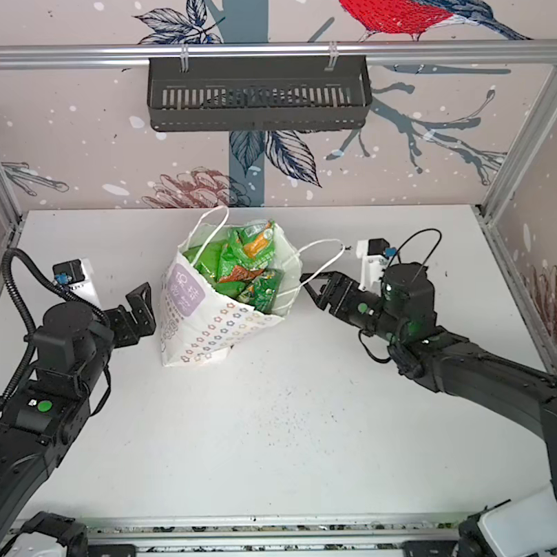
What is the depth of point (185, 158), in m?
1.150
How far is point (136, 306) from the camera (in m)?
0.708
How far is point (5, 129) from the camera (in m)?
1.079
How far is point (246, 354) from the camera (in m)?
0.987
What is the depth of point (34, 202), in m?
1.241
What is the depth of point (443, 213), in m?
1.231
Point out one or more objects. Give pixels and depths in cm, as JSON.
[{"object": "white patterned paper bag", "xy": [222, 281], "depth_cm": 87.0}, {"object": "green orange snack packet", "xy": [252, 249], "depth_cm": 88.4}, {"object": "black hanging wire basket", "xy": [219, 94], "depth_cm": 107.6}]
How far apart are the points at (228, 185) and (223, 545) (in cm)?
76.3
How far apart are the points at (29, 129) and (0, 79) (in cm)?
12.2
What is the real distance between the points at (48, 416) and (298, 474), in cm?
47.4
